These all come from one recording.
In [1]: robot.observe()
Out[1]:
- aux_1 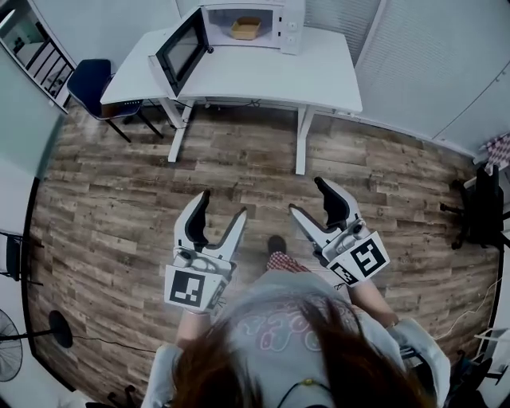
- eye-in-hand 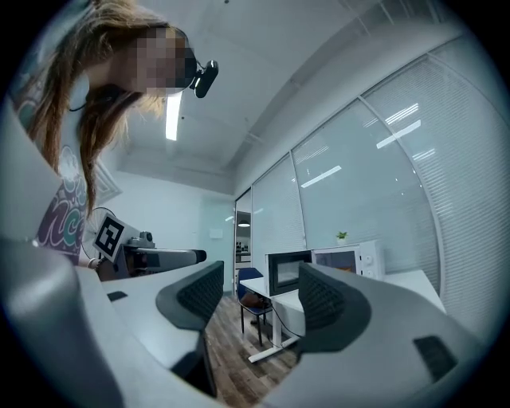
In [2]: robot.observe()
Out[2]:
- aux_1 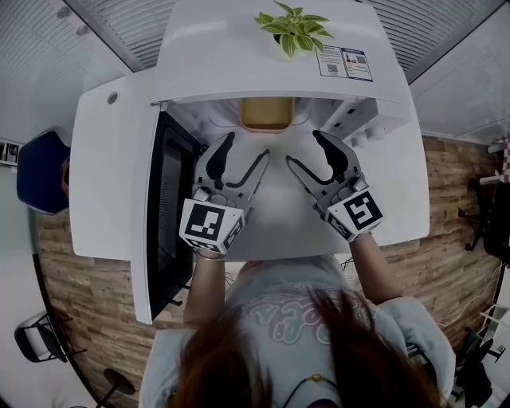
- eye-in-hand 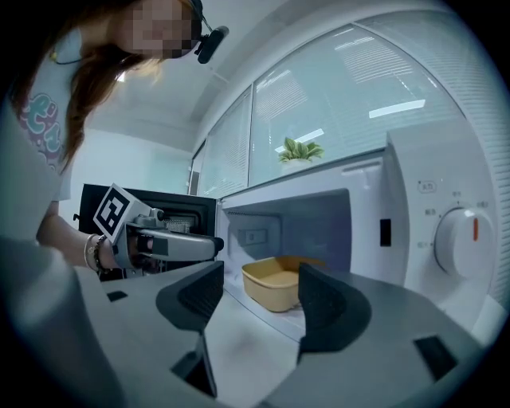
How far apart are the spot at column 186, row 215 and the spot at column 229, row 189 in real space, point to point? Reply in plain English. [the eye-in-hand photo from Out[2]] About 0.63 metres apart.
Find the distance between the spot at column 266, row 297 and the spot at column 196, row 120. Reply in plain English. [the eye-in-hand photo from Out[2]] Looks like 3.48 metres.
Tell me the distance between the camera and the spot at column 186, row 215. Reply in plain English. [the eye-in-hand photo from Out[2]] It's 0.27 metres away.
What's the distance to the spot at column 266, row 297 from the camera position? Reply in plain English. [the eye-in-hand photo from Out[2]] It's about 0.15 metres away.
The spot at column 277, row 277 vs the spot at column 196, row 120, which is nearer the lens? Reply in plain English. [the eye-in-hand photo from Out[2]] The spot at column 277, row 277, by the look of it.
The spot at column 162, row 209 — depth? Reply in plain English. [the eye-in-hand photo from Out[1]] I'd say 2.20 metres.
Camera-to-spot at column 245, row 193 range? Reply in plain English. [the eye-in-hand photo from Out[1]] 2.67 metres or so.
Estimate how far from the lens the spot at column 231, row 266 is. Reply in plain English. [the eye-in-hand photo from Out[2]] The camera is 0.30 metres from the spot at column 231, row 266.
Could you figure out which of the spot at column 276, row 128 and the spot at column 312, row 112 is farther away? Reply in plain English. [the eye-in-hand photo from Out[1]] The spot at column 276, row 128.
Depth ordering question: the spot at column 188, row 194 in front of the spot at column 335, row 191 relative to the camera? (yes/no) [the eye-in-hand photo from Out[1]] No
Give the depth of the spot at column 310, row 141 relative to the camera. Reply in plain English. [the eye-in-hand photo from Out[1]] I'd say 1.31 metres.
